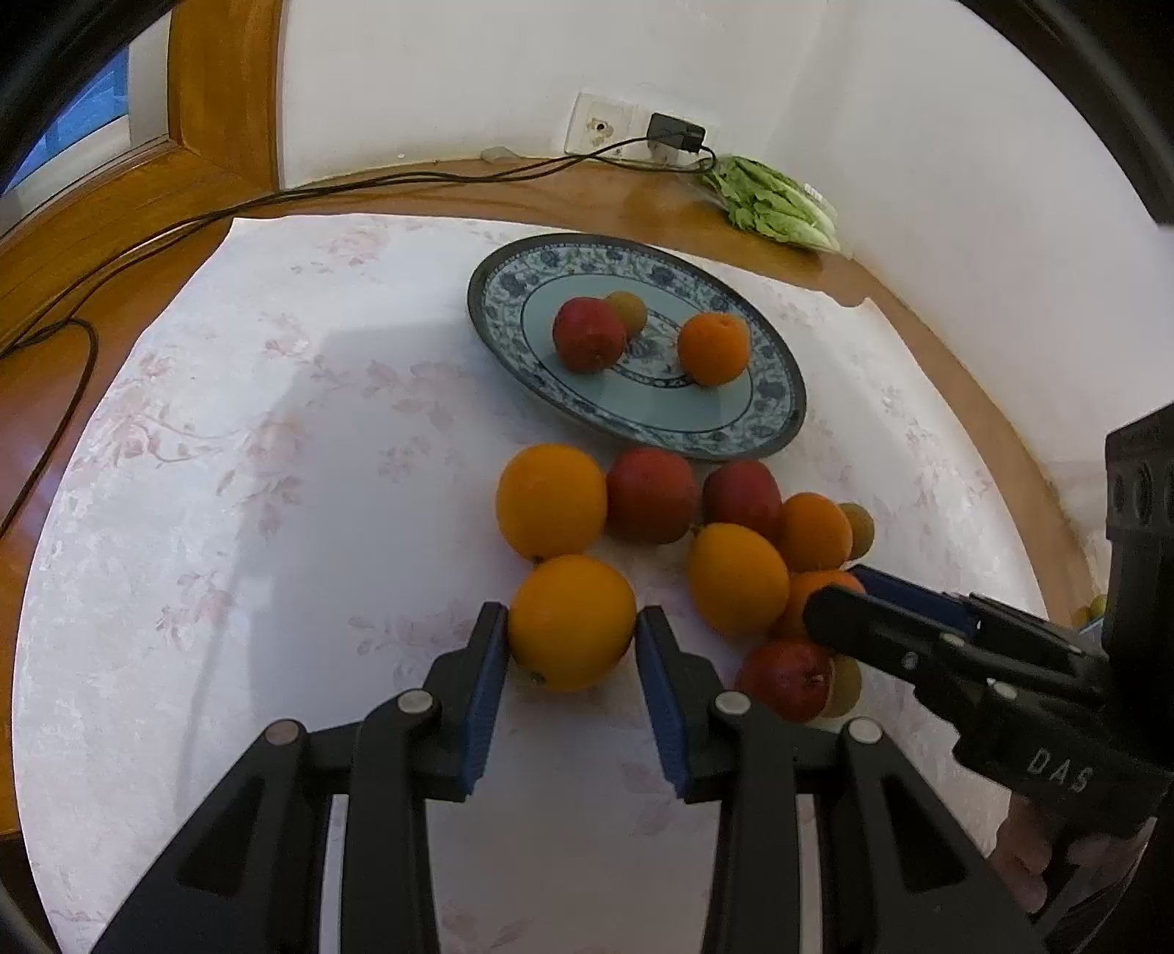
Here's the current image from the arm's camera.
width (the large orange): 32 mm
